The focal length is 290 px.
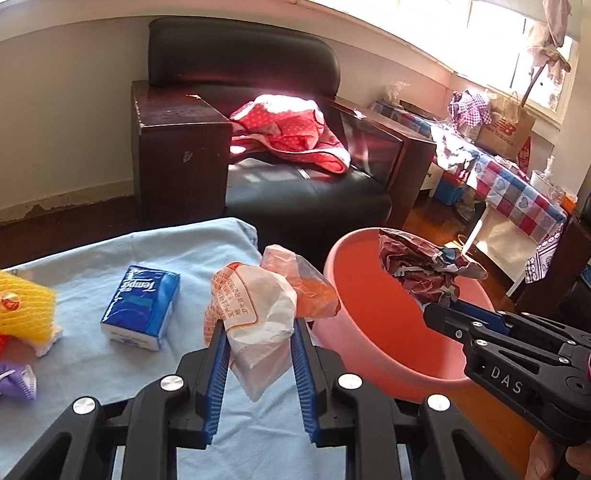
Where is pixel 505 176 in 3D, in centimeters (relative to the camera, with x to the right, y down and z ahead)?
(101.3, -31.1, 112.3)

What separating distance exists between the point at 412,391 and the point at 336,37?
4.970 feet

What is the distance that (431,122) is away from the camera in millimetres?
1508

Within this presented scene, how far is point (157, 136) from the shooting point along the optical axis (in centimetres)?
46.9

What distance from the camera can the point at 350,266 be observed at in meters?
0.371

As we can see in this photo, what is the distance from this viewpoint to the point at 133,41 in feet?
2.605

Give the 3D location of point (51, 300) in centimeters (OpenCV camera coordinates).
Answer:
(-20.7, 5.0, 18.5)

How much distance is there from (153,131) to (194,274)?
32.1cm

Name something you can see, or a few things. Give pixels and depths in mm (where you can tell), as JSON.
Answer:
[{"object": "yellow foam net", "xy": [14, 308]}, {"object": "blue tissue pack", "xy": [143, 305], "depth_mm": 217}, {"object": "pink bucket", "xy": [365, 360], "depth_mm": 229}, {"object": "blue tablecloth", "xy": [67, 378], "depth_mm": 167}]

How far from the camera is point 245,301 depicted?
0.407ft

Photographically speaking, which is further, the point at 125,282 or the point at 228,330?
the point at 125,282

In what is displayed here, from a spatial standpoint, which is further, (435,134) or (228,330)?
(435,134)

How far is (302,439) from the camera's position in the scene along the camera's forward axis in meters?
0.184

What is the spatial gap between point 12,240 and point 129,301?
3.840ft

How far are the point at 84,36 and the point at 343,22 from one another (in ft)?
3.808

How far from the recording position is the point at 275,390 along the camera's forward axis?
8.47 inches

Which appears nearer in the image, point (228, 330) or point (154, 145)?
point (228, 330)

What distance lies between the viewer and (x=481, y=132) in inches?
55.93
